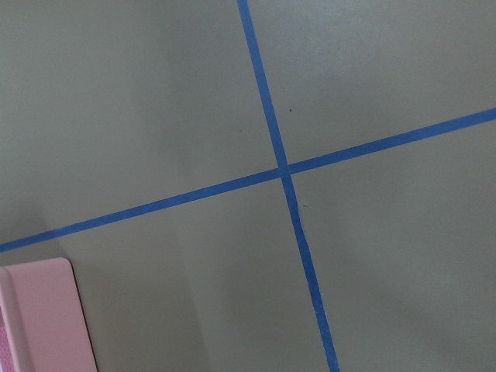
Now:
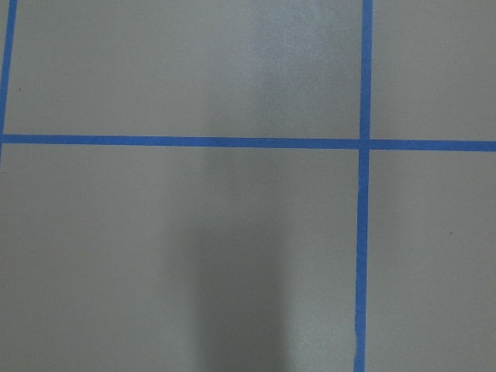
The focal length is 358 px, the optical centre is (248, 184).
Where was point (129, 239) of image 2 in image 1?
[490, 237]
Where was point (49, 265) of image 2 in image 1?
[397, 292]
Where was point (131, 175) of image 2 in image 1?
[466, 164]
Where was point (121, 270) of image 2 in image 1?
[492, 275]
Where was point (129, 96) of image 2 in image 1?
[431, 76]
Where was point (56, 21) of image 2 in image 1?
[307, 22]
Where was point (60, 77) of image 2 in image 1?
[336, 82]
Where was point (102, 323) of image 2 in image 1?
[489, 339]
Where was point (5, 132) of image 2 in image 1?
[289, 161]
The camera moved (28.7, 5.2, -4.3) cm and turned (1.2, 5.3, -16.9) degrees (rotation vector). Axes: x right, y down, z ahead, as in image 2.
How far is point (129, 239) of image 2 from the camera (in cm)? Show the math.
Match in image 1: (490, 237)
Lens distortion: small
With the camera's turn undone = (490, 237) rotated by (-1.2, -5.3, 16.9) degrees = (421, 302)
Disparity in x = 421 - 129 = 292 px
Pixels from centre = 421 - 248 = 173 px
Depth = (focal length * move right - pixels from centre * move ahead) / disparity = (358 * 28.7 - 173 * (-4.3)) / 292 = (10274.6 - (-743.9)) / 292 = 11018.5 / 292 = 37.7 cm
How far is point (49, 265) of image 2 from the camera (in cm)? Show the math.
Match in image 1: (397, 292)
Lens distortion: small
With the camera's turn undone = (397, 292) rotated by (-1.2, -5.3, 16.9) degrees = (323, 330)
Disparity in x = 323 - 49 = 274 px
Pixels from centre = 323 - 248 = 75 px
Depth = (focal length * move right - pixels from centre * move ahead) / disparity = (358 * 28.7 - 75 * (-4.3)) / 274 = (10274.6 - (-322.5)) / 274 = 10597.1 / 274 = 38.7 cm
